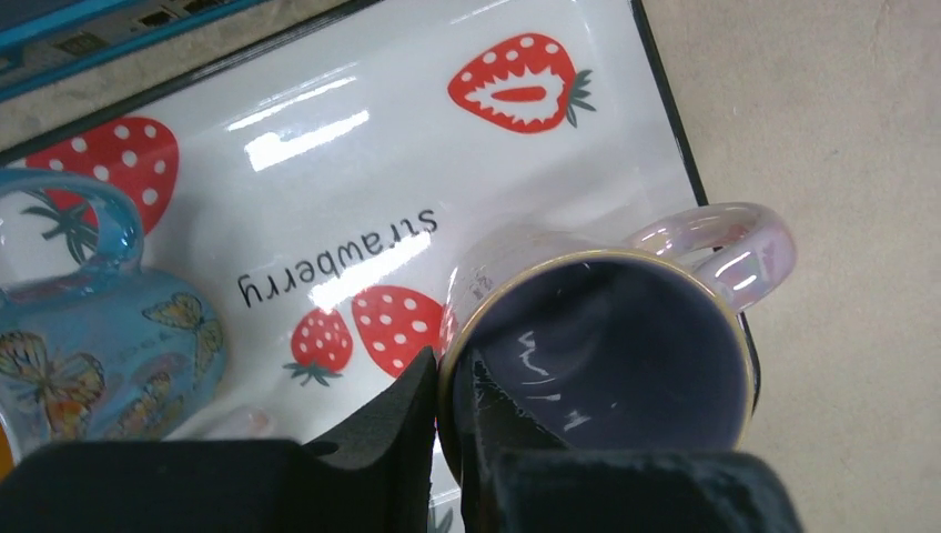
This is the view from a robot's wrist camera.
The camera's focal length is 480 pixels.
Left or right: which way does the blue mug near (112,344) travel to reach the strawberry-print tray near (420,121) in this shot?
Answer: Right
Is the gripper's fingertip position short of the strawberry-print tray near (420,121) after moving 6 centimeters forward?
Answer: Yes
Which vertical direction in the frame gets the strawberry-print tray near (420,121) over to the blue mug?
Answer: Down
